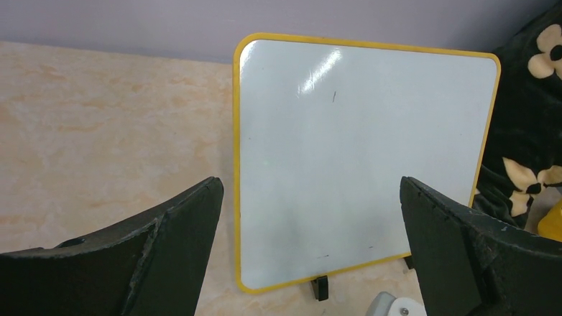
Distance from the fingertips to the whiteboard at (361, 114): eight inches.
